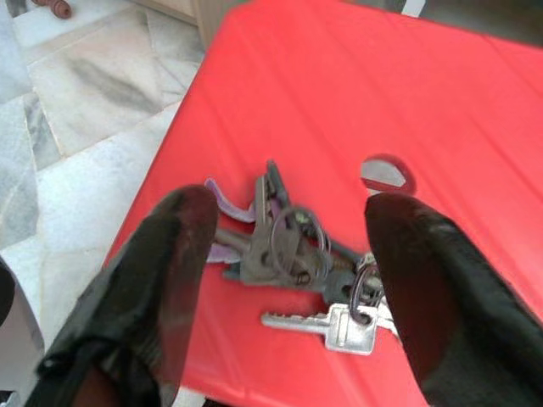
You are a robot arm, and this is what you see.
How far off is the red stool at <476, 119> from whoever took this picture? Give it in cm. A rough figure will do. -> 21 centimetres
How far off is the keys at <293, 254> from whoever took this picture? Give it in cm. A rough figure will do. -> 17 centimetres
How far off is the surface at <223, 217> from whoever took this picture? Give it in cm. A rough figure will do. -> 18 centimetres
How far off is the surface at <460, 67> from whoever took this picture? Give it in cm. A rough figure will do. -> 22 centimetres
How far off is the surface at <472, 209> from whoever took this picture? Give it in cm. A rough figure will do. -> 18 centimetres
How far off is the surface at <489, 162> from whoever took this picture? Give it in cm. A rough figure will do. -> 20 centimetres
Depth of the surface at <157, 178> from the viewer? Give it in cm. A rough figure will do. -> 19 centimetres
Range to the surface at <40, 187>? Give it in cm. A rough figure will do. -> 68 centimetres
